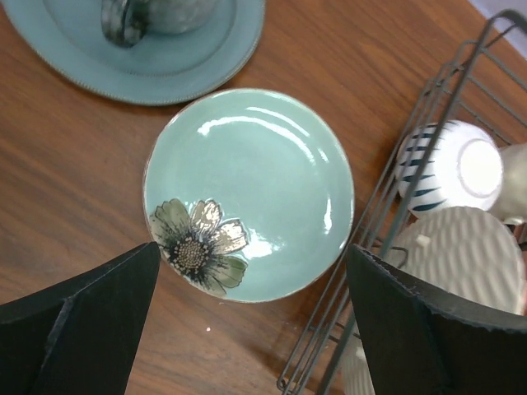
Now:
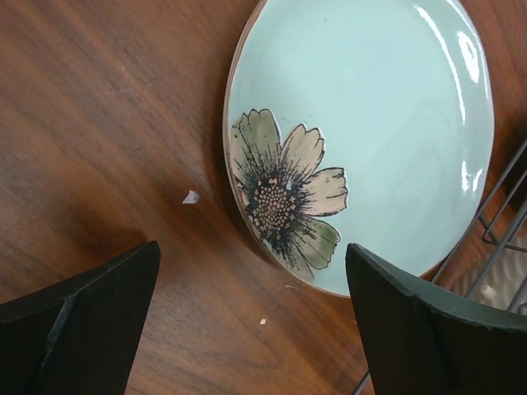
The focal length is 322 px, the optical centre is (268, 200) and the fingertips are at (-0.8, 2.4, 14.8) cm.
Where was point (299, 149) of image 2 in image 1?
[203, 215]
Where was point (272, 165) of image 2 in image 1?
[186, 230]
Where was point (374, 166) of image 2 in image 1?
[262, 212]
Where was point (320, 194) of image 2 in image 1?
[225, 239]
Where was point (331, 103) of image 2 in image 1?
[219, 182]
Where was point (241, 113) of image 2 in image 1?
[156, 206]
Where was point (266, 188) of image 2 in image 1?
[184, 244]
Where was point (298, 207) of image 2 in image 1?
[211, 251]
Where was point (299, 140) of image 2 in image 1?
[201, 210]
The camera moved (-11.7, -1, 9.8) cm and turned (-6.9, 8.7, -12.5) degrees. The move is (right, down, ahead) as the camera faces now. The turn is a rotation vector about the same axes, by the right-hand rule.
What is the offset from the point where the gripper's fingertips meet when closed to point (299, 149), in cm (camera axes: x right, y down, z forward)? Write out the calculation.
Same point in image 1: (203, 215)
Lens distortion: small
With the camera's turn undone = (203, 215) rotated by (6.9, -8.7, 12.5) degrees = (153, 156)
Disparity in x = 153 - 299 = -146 px
Pixels from centre = 153 - 268 = -115 px
Depth = (focal length · move right - pixels from centre · move ahead) / disparity = (322 · (-11.7) - (-115) · 9.8) / (-146) = (-3767.4 - (-1127)) / (-146) = -2640.4 / (-146) = 18.1 cm
Right of the camera = (x - centre x) · depth / focal length = (299 - 268) · 18.1 / 322 = 1.7 cm
Down from the camera = (y - centre y) · depth / focal length = (149 - 200) · 18.1 / 322 = -2.9 cm
Offset = (right, down, depth) - fingertips = (1.7, -2.9, 18.1) - (-0.8, 2.4, 14.8) = (2.5, -5.3, 3.3) cm
Between the fingers? no
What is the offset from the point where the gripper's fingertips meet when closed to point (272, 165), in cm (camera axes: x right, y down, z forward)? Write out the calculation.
Same point in image 1: (186, 230)
Lens distortion: small
With the camera's turn undone = (186, 230) rotated by (6.9, -8.7, 12.5) degrees = (131, 167)
Disparity in x = 131 - 272 = -141 px
Pixels from centre = 131 - 268 = -137 px
Depth = (focal length · move right - pixels from centre · move ahead) / disparity = (322 · (-11.7) - (-137) · 9.8) / (-141) = (-3767.4 - (-1342.6)) / (-141) = -2424.8 / (-141) = 17.2 cm
Right of the camera = (x - centre x) · depth / focal length = (272 - 268) · 17.2 / 322 = 0.2 cm
Down from the camera = (y - centre y) · depth / focal length = (165 - 200) · 17.2 / 322 = -1.9 cm
Offset = (right, down, depth) - fingertips = (0.2, -1.9, 17.2) - (-0.8, 2.4, 14.8) = (1.0, -4.3, 2.4) cm
Between the fingers? no
